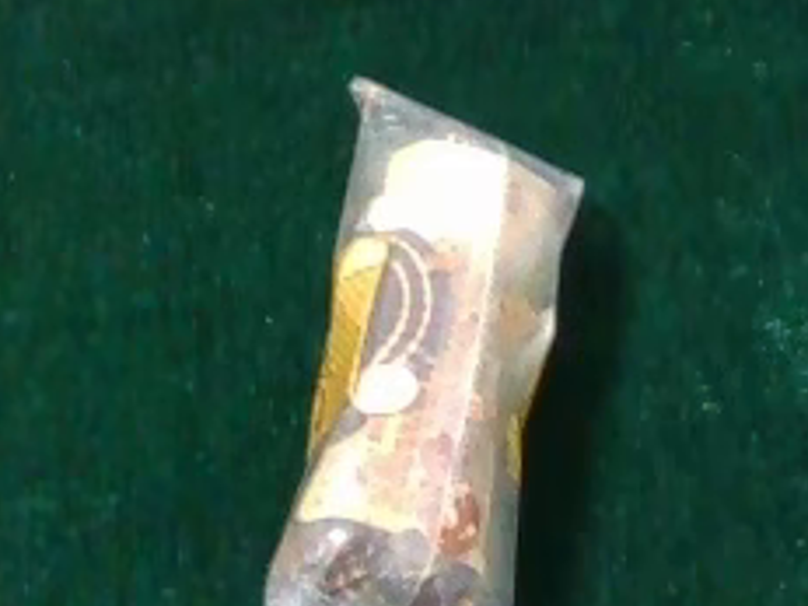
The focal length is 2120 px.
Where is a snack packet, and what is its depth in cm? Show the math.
Pixel: (393, 562)
Edges: (319, 382), (522, 417)
Apparent size = sqrt((522 - 319)**2 + (417 - 382)**2) = 206 px
Actual size ~ 4.1 cm
Distance from the camera = focal length * actual size / apparent size = 2120 * 4.1 / 206 = 42.2 cm
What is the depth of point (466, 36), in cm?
51.9
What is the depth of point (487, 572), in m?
0.40
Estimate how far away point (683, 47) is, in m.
0.52
